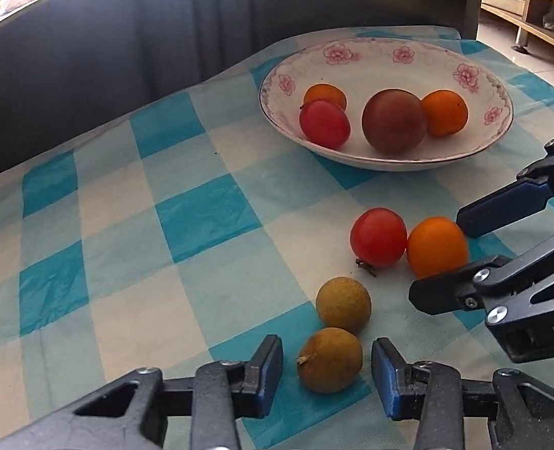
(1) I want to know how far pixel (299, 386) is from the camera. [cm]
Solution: 15.5 cm
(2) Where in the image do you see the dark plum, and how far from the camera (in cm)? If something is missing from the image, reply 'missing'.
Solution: (395, 120), 21.7 cm
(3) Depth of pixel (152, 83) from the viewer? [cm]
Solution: 31.2 cm
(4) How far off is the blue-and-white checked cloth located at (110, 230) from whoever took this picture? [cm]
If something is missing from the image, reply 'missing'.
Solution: 23.5 cm
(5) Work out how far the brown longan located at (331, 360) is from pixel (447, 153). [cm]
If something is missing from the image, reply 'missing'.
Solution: 16.0 cm
